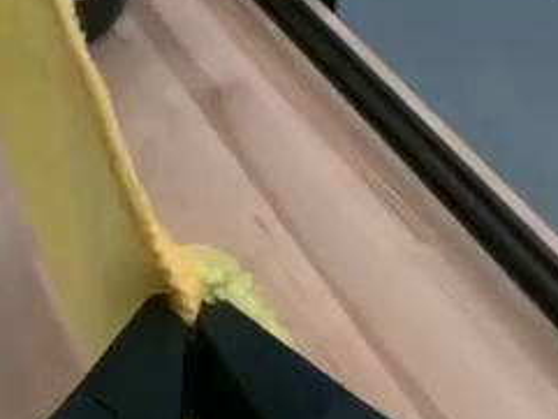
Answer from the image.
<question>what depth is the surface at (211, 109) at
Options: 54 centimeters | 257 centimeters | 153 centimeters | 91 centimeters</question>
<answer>54 centimeters</answer>
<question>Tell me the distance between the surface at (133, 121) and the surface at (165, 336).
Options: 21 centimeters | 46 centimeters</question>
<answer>46 centimeters</answer>
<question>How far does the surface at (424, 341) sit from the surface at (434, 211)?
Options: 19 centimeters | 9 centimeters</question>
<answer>9 centimeters</answer>
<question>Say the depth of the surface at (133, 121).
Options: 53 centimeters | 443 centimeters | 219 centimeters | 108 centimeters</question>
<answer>53 centimeters</answer>
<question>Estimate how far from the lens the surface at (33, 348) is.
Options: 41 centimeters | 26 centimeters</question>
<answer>41 centimeters</answer>
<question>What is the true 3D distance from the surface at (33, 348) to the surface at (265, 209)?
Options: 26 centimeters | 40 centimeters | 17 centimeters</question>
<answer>17 centimeters</answer>
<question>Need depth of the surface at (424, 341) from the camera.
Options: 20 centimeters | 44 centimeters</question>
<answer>44 centimeters</answer>
